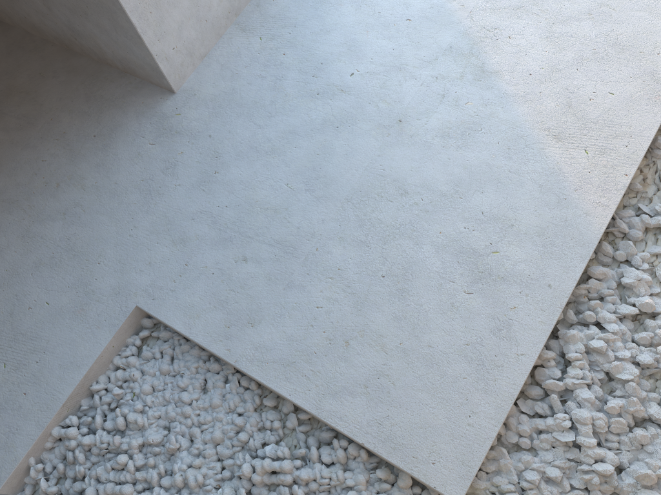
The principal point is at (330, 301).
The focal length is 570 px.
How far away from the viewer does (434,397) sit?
1608mm

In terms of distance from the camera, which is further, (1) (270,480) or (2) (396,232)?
(2) (396,232)

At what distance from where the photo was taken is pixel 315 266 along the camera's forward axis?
6.03ft

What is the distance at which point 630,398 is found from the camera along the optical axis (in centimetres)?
155

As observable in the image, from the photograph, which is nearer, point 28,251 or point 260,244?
point 260,244

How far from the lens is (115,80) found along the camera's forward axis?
7.67ft

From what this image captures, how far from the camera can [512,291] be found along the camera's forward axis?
1.68 meters

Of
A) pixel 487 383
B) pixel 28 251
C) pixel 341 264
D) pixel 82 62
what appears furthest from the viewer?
pixel 82 62

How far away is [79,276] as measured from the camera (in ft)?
6.55

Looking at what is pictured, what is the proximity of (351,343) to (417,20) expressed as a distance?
1.30 m

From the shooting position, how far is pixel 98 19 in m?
2.06

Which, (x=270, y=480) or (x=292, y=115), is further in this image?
(x=292, y=115)

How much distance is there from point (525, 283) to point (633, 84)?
81 cm

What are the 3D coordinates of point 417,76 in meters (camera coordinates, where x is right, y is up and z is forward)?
(0.32, 0.81, 2.05)

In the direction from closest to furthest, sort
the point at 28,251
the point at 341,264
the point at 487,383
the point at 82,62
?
the point at 487,383
the point at 341,264
the point at 28,251
the point at 82,62

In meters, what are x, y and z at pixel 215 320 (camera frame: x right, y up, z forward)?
(-0.37, -0.06, 1.83)

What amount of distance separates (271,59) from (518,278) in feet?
4.24

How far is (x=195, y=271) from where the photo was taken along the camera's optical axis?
192 cm

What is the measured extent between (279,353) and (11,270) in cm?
108

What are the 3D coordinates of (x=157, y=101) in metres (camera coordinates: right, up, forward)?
(-0.68, 0.79, 2.25)

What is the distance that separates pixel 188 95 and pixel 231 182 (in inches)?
18.9

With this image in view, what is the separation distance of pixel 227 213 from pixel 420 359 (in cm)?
85

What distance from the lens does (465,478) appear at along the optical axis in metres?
1.51
